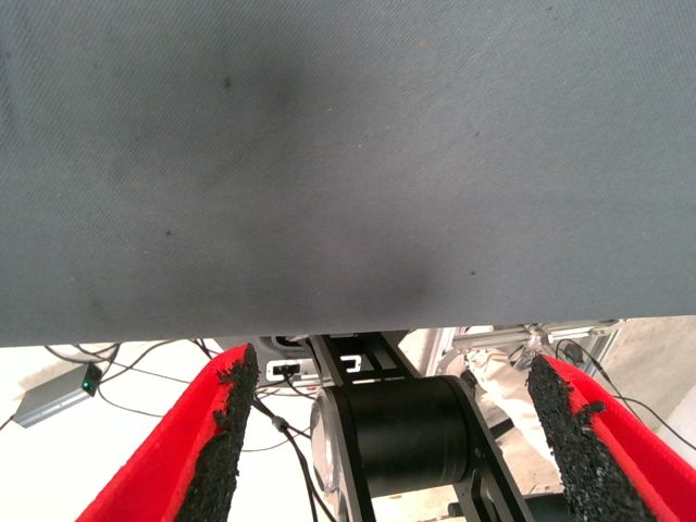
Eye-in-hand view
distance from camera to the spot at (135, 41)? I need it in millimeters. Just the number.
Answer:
97
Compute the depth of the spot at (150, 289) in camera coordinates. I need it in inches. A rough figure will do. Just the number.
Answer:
5
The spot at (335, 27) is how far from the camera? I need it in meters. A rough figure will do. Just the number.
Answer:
0.10
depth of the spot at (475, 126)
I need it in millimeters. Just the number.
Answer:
128
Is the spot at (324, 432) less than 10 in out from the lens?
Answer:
nope
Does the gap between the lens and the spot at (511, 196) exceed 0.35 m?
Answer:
nope
